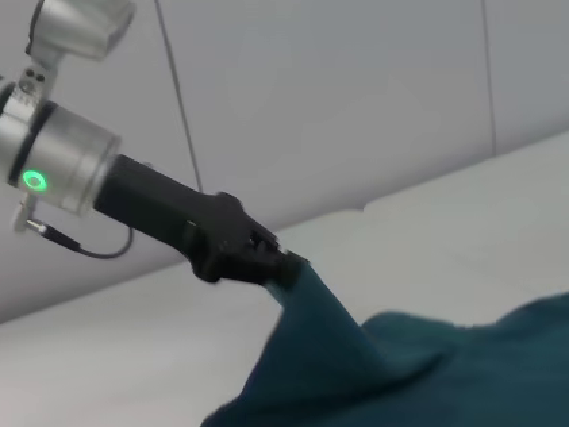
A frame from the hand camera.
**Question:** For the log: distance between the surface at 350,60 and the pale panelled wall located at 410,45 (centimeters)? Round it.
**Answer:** Straight line: 8cm.

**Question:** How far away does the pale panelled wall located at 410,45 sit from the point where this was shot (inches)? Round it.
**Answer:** Around 37in.

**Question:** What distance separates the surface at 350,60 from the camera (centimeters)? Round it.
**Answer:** About 91cm.

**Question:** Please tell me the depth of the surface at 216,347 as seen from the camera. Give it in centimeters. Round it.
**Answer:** 69cm from the camera.

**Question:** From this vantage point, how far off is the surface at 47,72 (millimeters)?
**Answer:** Its depth is about 484mm.

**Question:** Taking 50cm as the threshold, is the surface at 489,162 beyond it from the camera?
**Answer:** Yes

